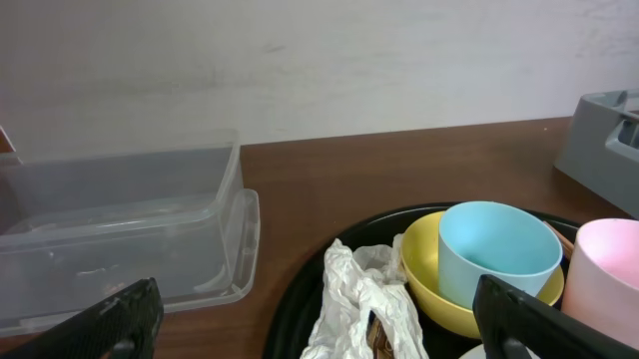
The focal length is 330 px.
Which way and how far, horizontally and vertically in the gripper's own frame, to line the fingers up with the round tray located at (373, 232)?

right 2.3 inches and down 5.5 inches

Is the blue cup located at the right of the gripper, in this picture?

yes

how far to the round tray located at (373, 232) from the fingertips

10.8 inches

